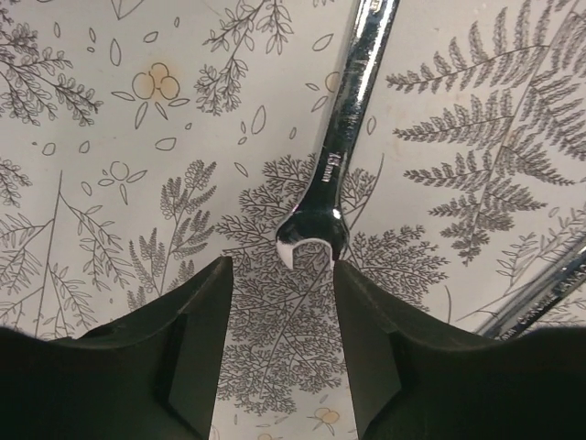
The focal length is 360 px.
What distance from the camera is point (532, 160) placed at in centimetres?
14.2

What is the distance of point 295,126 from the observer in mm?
139

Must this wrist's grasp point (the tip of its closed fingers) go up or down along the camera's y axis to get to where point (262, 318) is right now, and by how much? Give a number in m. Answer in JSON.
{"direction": "down", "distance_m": 0.029}

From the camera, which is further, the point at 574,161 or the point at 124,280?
the point at 124,280

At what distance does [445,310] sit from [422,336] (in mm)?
115

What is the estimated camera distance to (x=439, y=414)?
5.5 centimetres

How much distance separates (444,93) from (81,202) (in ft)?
0.51

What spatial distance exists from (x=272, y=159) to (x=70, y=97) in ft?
0.27

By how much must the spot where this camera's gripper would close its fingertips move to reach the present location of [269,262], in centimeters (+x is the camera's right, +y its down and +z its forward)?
(-0.6, 0.0, 1.6)

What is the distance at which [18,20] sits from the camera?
127 millimetres

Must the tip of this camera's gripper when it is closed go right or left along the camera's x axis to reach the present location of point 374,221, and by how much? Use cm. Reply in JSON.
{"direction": "right", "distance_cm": 4.0}

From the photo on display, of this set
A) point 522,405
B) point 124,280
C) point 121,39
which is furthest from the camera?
point 124,280

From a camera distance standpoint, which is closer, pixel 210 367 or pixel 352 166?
pixel 210 367

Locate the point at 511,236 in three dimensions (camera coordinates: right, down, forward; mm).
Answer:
(99, 6, 155)

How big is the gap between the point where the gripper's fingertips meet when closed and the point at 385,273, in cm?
5.1

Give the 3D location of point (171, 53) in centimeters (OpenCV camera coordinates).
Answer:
(-4.2, -6.2, 13.0)

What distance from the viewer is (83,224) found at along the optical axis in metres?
0.16

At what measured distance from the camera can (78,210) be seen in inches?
6.19

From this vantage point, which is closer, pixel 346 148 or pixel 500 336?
pixel 346 148

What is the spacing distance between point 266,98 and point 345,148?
3.6 centimetres

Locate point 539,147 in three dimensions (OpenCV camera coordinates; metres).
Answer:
(0.100, -0.030, 0.139)

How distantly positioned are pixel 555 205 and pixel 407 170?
0.07 m

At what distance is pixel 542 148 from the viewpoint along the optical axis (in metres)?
0.14

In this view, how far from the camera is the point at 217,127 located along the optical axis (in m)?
0.14

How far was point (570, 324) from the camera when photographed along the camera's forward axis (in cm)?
17.4

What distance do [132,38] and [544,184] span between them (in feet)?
0.56

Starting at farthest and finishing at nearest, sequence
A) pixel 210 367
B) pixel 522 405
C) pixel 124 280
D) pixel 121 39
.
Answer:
pixel 124 280, pixel 121 39, pixel 210 367, pixel 522 405
